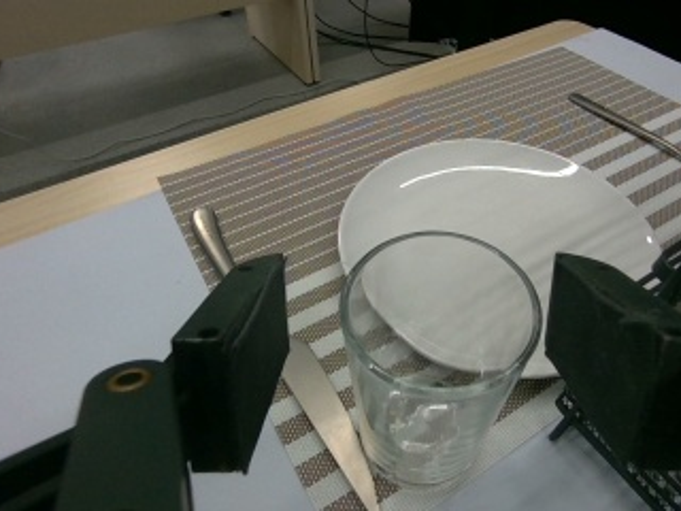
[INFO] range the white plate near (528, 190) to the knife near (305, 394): 0.214 meters.
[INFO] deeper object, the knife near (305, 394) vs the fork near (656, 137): The fork.
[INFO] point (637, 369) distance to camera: 0.068 meters.
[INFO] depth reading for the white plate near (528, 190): 0.326 meters.
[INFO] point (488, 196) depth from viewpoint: 0.325 meters.
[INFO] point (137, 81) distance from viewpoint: 1.919 meters.
